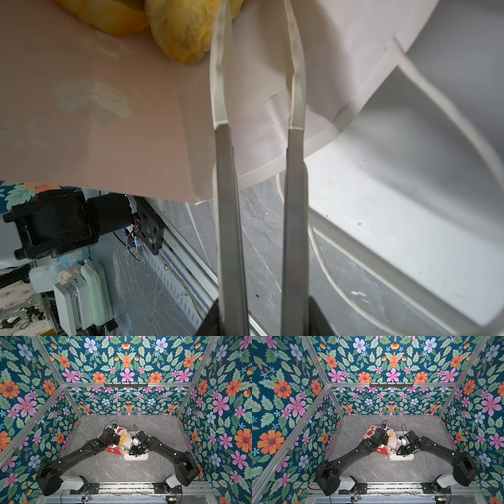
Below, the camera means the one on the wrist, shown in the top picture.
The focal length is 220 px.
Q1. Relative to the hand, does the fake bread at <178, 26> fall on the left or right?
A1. left

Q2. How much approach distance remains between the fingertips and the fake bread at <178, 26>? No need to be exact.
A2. 11 cm

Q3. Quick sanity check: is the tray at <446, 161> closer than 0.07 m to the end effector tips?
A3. no

